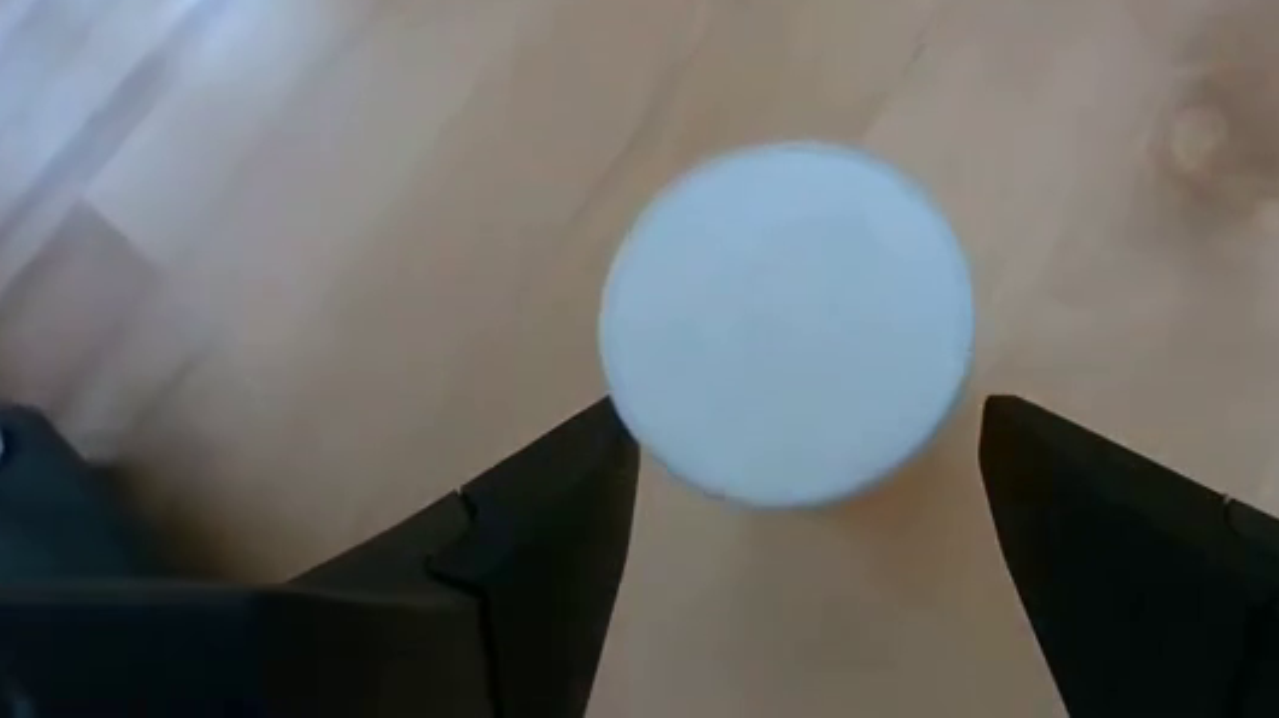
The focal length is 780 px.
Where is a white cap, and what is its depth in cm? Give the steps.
Pixel: (788, 295)
Edge pixels: (600, 324), (971, 324)
Apparent size = 971 − 600 = 371 px
Real size ≈ 4.2 cm
Depth = focal length × real size ÷ apparent size = 780 × 4.2 ÷ 371 = 8.8 cm
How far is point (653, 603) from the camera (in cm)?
14.7
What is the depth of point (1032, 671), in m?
0.130
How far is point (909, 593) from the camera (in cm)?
13.7
